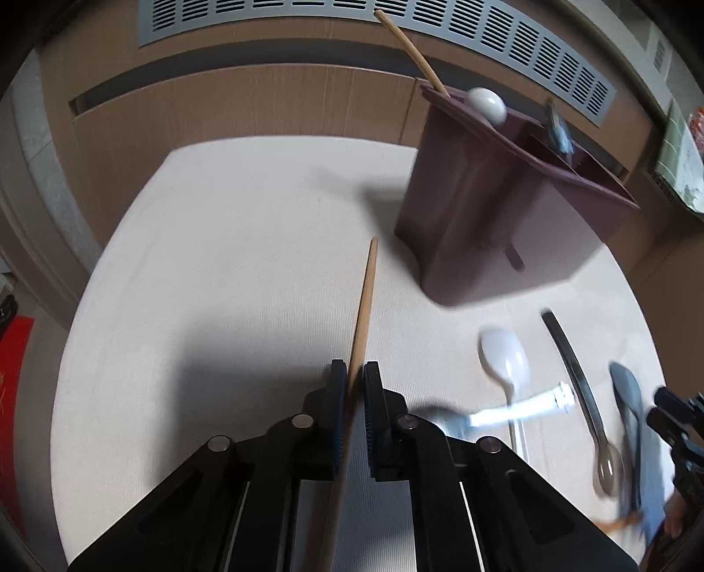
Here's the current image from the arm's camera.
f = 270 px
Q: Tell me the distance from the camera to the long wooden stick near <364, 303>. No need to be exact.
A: roughly 150 millimeters
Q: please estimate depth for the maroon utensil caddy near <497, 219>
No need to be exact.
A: roughly 100 millimeters
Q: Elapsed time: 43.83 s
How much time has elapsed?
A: The elapsed time is 43.83 s.
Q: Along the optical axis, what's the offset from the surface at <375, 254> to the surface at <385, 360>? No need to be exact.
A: roughly -38 millimeters
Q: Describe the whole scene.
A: A black two-jaw gripper reaches over a whitish tabletop towards a thin wooden stick. A dark purple container holding a few utensils stands at the upper right, and spoons and other utensils lie below it. Behind the table is a wood-toned panel with a slotted grey vent.
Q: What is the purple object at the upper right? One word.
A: Container
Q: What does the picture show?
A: A black gripper is at a wooden stick on a pale surface, with a utensil holder and several spoons nearby.
